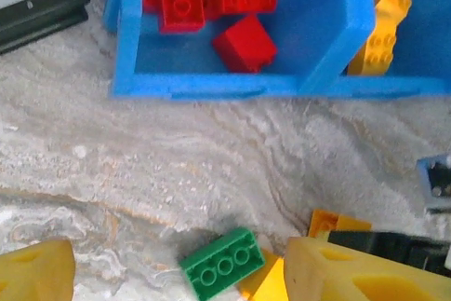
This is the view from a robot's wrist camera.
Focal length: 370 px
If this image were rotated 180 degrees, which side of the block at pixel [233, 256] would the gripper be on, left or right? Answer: Right
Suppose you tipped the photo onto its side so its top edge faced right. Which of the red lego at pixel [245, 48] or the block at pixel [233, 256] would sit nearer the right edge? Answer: The red lego
